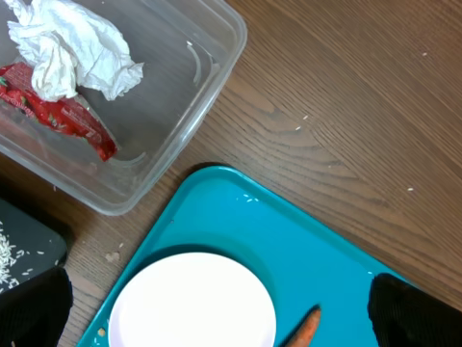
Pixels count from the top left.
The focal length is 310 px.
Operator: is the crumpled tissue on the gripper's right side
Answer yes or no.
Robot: No.
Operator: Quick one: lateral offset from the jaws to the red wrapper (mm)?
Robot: Left 153 mm.
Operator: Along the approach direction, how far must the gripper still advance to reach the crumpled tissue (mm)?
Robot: 229 mm.
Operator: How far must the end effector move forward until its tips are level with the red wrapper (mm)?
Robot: 215 mm.
